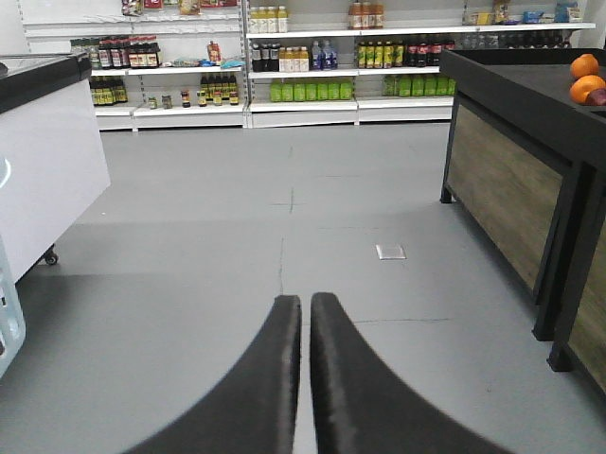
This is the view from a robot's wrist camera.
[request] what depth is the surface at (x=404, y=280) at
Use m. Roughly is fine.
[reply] 1.8 m.
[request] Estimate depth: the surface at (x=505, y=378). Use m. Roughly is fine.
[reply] 1.4 m.
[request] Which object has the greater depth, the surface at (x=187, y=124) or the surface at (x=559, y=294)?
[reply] The surface at (x=187, y=124).
